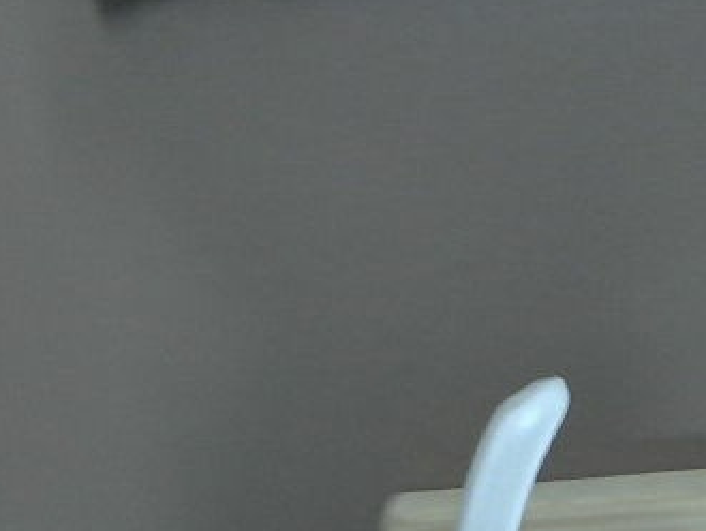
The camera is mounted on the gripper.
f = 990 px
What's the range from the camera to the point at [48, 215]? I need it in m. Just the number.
0.264
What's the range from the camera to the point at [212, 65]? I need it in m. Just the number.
0.251
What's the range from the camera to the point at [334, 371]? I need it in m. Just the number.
0.253
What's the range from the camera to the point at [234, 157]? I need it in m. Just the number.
0.252
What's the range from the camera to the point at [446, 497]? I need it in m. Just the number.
0.239
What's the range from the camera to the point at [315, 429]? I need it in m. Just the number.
0.255
